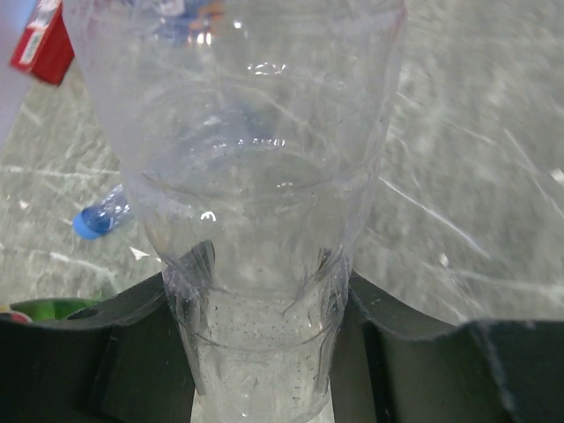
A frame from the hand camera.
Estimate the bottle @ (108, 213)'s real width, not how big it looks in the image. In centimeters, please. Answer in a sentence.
The width across the bottle @ (108, 213) works out to 3.4 centimeters.
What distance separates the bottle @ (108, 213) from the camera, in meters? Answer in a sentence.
In this image, the depth of the bottle @ (108, 213) is roughly 0.364 meters.
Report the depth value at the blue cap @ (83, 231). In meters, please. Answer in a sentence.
The camera sees the blue cap @ (83, 231) at a depth of 0.358 meters.
